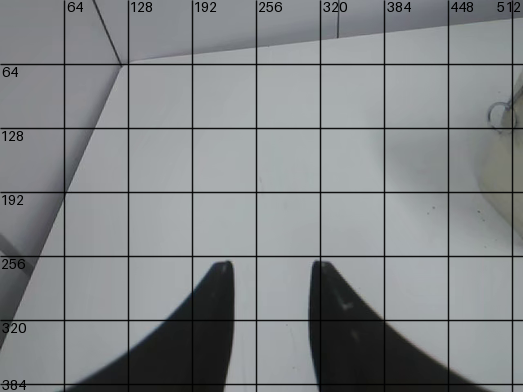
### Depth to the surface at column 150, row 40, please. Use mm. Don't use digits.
Six hundred ninety-three millimetres.

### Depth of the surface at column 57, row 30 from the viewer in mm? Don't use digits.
Five hundred forty millimetres.

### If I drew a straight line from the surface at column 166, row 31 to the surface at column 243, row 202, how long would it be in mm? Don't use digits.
Three hundred eighty-four millimetres.

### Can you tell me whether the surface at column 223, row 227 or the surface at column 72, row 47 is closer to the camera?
The surface at column 223, row 227.

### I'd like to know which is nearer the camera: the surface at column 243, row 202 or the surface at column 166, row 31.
The surface at column 243, row 202.

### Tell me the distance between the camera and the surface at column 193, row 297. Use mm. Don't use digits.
Ninety-four millimetres.

